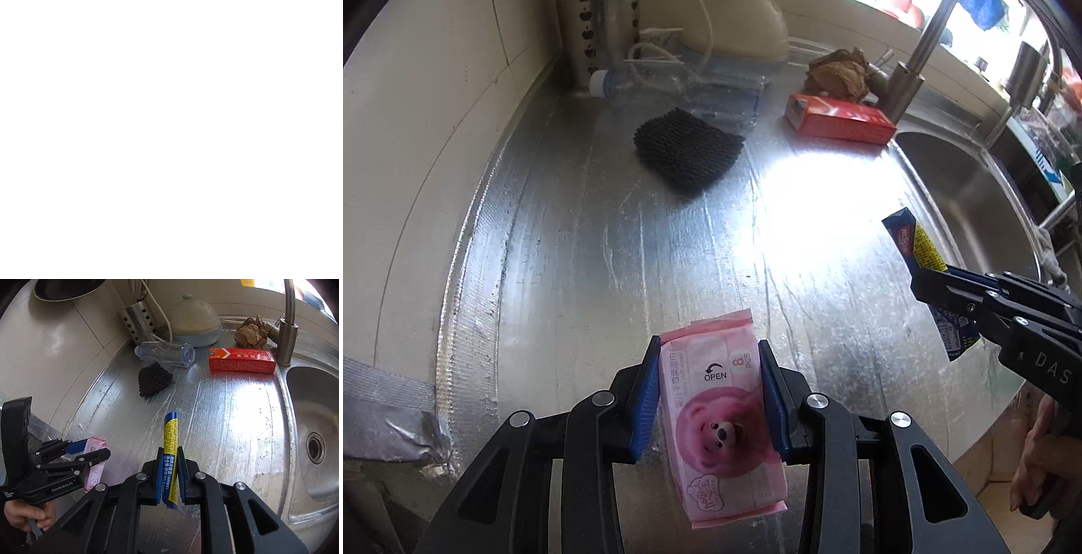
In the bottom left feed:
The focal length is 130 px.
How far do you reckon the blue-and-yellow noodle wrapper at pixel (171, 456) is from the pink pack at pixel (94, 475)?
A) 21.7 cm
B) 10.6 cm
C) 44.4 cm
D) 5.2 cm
B)
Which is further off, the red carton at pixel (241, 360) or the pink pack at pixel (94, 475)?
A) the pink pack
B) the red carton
B)
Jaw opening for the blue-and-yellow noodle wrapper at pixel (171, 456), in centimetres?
1.0 cm
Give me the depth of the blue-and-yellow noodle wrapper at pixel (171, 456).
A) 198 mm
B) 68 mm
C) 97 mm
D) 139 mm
C)
